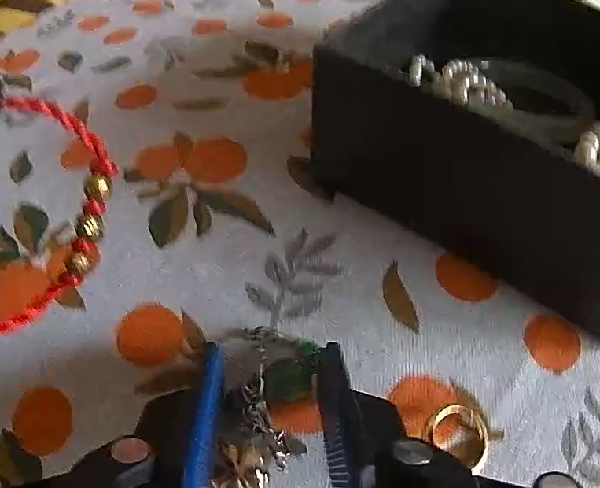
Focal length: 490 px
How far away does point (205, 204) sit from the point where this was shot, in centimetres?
17

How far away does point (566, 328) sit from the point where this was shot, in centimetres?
14

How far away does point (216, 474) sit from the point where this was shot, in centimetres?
11

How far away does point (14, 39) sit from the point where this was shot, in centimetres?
26

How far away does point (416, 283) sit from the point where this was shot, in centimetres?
15

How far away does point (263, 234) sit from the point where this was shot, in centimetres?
16

